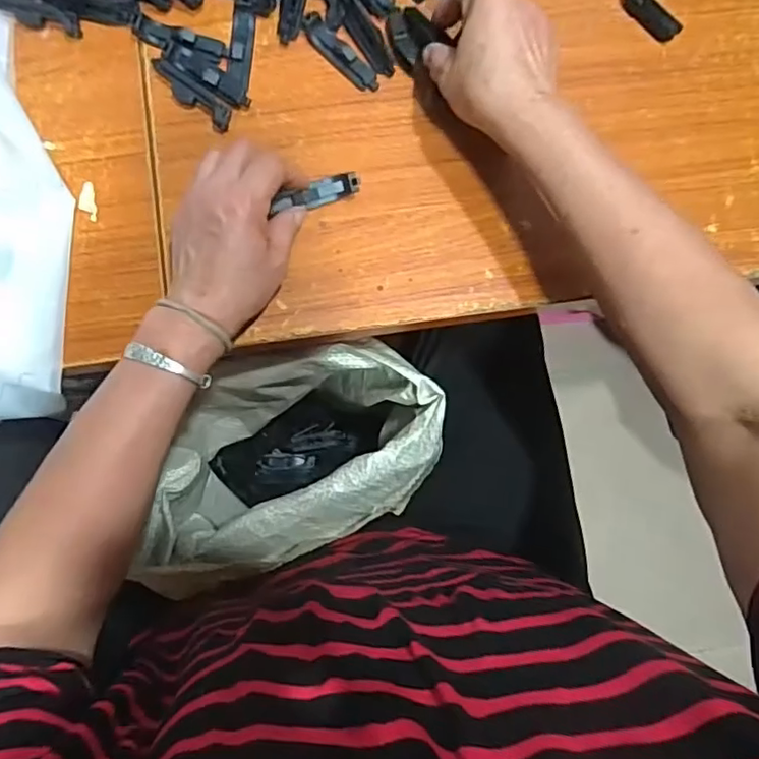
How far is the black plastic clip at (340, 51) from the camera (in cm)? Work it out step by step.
Edges: (304, 19), (376, 90)
Actual size ~ 7.9 cm
Size in the image = sqrt((376 - 304)**2 + (90 - 19)**2) = 101 px
Focal length ~ 580 px
Depth = focal length * actual size / size in the image = 580 * 7.9 / 101 = 45.4 cm
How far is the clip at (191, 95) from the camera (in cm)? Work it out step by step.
Edges: (151, 63), (230, 122)
Actual size ~ 7.5 cm
Size in the image = sqrt((230 - 151)**2 + (122 - 63)**2) = 99 px
Depth = focal length * actual size / size in the image = 580 * 7.5 / 99 = 43.9 cm
